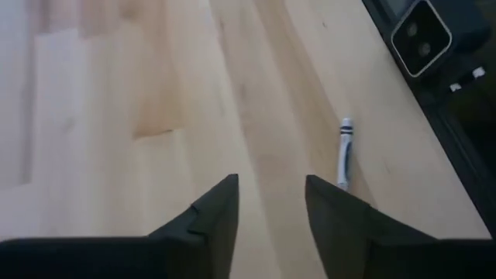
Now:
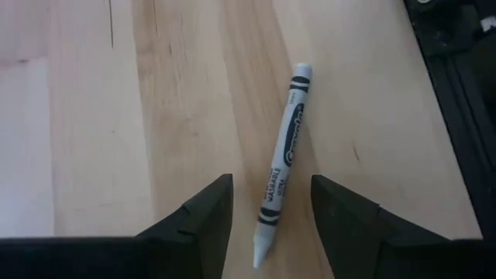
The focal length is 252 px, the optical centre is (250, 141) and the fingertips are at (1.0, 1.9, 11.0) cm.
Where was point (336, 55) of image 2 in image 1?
[366, 110]
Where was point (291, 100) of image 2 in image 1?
[343, 140]
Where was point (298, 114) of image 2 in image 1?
[349, 148]
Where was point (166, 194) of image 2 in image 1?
[272, 209]
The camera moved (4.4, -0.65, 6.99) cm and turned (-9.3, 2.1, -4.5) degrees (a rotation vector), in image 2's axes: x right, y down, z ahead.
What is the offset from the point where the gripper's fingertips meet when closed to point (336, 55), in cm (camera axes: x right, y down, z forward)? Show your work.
Match in image 1: (366, 110)
Lens distortion: small
Without the rotation = (366, 110) rotated by (9.3, -2.1, 4.5) degrees = (362, 77)
Parallax in x = 362 - 336 = 26 px
Pixels from centre = 362 - 250 = 112 px
Depth = (focal length * move right - pixels from centre * move ahead) / parallax = (252 * 4.4 - 112 * 6.99) / 26 = (1108.8 - 782.88) / 26 = 325.92 / 26 = 12.5 cm
Right of the camera = (x - centre x) * depth / focal length = (336 - 250) * 12.5 / 252 = 4.3 cm
Down from the camera = (y - centre y) * depth / focal length = (55 - 141) * 12.5 / 252 = -4.3 cm
From the fingertips = (right, down, depth) - fingertips = (4.3, -4.3, 12.5) - (1.0, 1.9, 11.0) = (3.3, -6.2, 1.5) cm
Would closing now pinch that exact spot? no
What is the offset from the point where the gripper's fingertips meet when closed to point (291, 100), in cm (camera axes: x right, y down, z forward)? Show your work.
Match in image 1: (343, 140)
Lens distortion: small
Without the rotation = (343, 140) rotated by (9.3, -2.1, 4.5) degrees = (335, 106)
Parallax in x = 335 - 291 = 44 px
Pixels from centre = 335 - 250 = 85 px
Depth = (focal length * move right - pixels from centre * move ahead) / parallax = (252 * 4.4 - 85 * 6.99) / 44 = (1108.8 - 594.15) / 44 = 514.65 / 44 = 11.7 cm
Right of the camera = (x - centre x) * depth / focal length = (291 - 250) * 11.7 / 252 = 1.9 cm
Down from the camera = (y - centre y) * depth / focal length = (100 - 141) * 11.7 / 252 = -1.9 cm
From the fingertips = (right, down, depth) - fingertips = (1.9, -1.9, 11.7) - (1.0, 1.9, 11.0) = (0.9, -3.8, 0.7) cm
Would closing now pinch that exact spot? no
